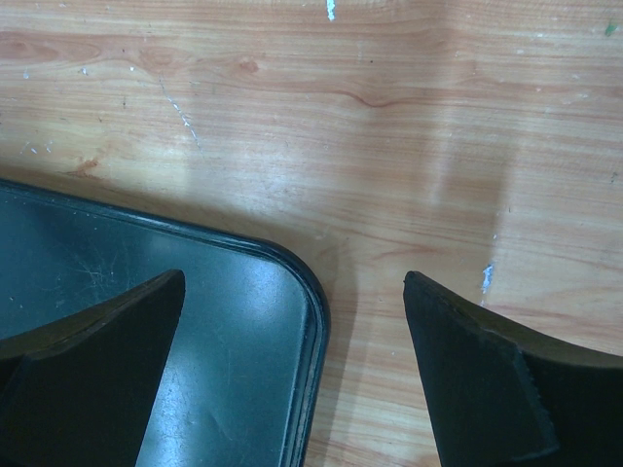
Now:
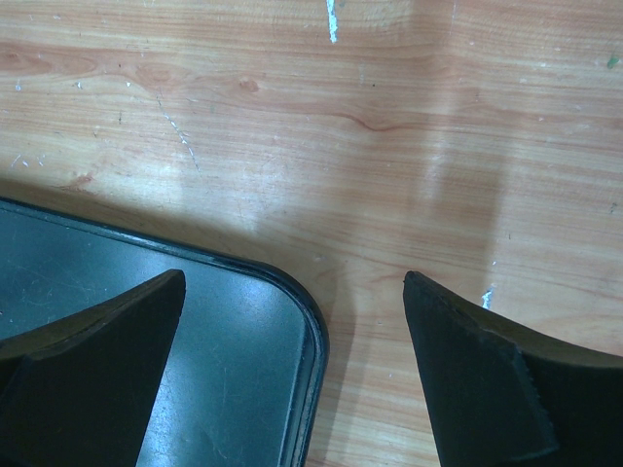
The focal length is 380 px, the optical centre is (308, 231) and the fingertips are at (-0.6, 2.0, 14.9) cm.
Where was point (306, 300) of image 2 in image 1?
[308, 278]
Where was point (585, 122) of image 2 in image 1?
[584, 91]
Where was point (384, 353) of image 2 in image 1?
[386, 331]
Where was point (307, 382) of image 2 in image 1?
[309, 362]
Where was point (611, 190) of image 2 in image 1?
[611, 159]
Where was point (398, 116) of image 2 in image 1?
[396, 91]
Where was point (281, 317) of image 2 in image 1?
[284, 297]
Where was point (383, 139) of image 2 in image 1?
[381, 115]
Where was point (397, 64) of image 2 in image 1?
[394, 40]
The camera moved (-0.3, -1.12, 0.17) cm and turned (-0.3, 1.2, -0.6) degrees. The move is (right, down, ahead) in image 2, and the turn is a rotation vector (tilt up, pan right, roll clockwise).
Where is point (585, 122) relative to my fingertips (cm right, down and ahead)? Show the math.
Same point in image 1: (584, 91)
Lens distortion: small
Without the rotation = (584, 91) rotated by (0.3, -1.2, 0.6) degrees = (574, 94)
Disparity in y = 94 - 122 = -28 px
Pixels from centre = 94 - 231 = -137 px
Depth = (focal length × move down - pixels from centre × move ahead) / disparity = (380 × (-1.12) - (-137) × 0.17) / (-28) = (-425.6 - (-23.29)) / (-28) = -402.31 / (-28) = 14.4 cm
Right of the camera = (x - centre x) × depth / focal length = (585 - 308) × 14.4 / 380 = 10.5 cm
Down from the camera = (y - centre y) × depth / focal length = (122 - 231) × 14.4 / 380 = -4.1 cm
From the fingertips = (right, down, depth) - fingertips = (10.5, -4.1, 14.4) - (-0.6, 2.0, 14.9) = (11.1, -6.1, -0.5) cm
Between the fingers? no
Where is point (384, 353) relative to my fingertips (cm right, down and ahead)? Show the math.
Same point in image 1: (386, 331)
Lens distortion: small
Without the rotation = (386, 331) rotated by (0.3, -1.2, 0.6) degrees = (377, 329)
Disparity in y = 329 - 353 = -24 px
Pixels from centre = 329 - 231 = 98 px
Depth = (focal length × move down - pixels from centre × move ahead) / disparity = (380 × (-1.12) - 98 × 0.17) / (-24) = (-425.6 - 16.66) / (-24) = -442.26 / (-24) = 18.4 cm
Right of the camera = (x - centre x) × depth / focal length = (384 - 308) × 18.4 / 380 = 3.7 cm
Down from the camera = (y - centre y) × depth / focal length = (353 - 231) × 18.4 / 380 = 5.9 cm
From the fingertips = (right, down, depth) - fingertips = (3.7, 5.9, 18.4) - (-0.6, 2.0, 14.9) = (4.3, 3.9, 3.5) cm
Between the fingers? no
